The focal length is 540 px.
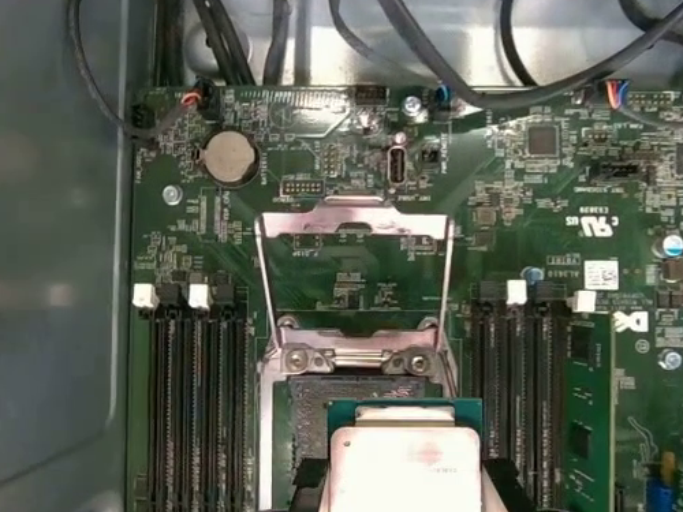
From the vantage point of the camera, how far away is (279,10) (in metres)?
0.236

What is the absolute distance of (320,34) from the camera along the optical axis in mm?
234

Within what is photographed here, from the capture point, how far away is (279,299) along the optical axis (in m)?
0.213

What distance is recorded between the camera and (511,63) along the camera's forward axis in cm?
21.8

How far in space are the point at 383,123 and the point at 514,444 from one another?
0.134 meters

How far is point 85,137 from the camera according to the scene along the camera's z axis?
19.2 centimetres

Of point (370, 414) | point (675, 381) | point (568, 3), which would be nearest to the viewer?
point (370, 414)

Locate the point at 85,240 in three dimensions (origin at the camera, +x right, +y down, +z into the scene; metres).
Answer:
(-0.088, -0.005, 0.192)

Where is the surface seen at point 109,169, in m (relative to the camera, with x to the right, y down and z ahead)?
(-0.087, -0.032, 0.209)

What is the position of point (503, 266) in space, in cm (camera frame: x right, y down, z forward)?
(6.3, 0.4, 20.8)

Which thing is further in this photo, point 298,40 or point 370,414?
point 298,40

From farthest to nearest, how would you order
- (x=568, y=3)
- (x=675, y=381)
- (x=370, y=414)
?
(x=568, y=3), (x=675, y=381), (x=370, y=414)

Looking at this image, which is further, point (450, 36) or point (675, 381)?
point (450, 36)

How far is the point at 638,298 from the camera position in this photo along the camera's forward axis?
0.202 metres

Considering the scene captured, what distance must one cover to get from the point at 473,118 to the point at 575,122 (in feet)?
0.133

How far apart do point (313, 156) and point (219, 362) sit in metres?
0.088

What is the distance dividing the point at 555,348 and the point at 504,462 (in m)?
0.069

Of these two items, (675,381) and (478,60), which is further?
(478,60)

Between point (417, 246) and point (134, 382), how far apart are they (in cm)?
12.1

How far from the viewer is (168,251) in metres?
0.218

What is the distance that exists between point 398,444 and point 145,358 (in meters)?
0.111

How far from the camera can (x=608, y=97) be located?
0.206m

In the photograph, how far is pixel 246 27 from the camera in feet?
0.785
